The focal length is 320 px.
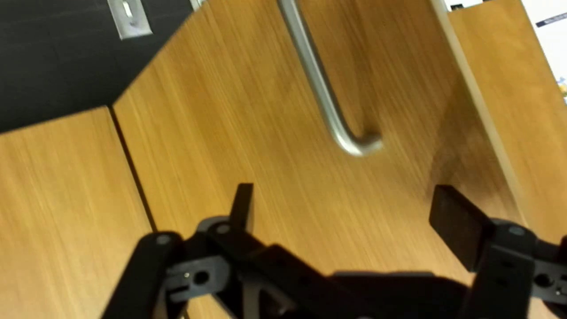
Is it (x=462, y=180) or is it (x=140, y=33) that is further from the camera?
(x=140, y=33)

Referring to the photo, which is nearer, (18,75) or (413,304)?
(413,304)

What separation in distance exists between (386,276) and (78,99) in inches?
27.96

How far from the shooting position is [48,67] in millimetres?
629

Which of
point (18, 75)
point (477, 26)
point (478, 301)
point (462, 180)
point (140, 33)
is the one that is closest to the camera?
point (478, 301)

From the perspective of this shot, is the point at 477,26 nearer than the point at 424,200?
No

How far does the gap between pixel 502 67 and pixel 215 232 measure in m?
0.555

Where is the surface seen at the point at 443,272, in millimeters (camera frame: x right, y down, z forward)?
(85, 60, 173)

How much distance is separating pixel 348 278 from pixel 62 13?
799 mm

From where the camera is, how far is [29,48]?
624mm

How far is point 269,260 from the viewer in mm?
90

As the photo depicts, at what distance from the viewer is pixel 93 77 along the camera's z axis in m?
0.652

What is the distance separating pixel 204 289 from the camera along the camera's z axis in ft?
0.371

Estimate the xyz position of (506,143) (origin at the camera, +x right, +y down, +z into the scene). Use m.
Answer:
(0.329, -0.024, 0.481)

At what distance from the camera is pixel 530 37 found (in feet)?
1.722

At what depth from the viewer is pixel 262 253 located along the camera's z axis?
0.304 ft

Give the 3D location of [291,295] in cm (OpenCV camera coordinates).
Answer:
(0.2, 3.3, 7.8)

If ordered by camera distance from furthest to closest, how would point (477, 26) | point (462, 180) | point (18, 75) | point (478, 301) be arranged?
point (18, 75)
point (477, 26)
point (462, 180)
point (478, 301)

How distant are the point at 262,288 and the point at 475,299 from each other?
0.168ft

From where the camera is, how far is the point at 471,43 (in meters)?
0.489

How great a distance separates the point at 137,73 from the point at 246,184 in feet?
2.096

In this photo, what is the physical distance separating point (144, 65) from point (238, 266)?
0.698 metres

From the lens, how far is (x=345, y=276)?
9.4cm
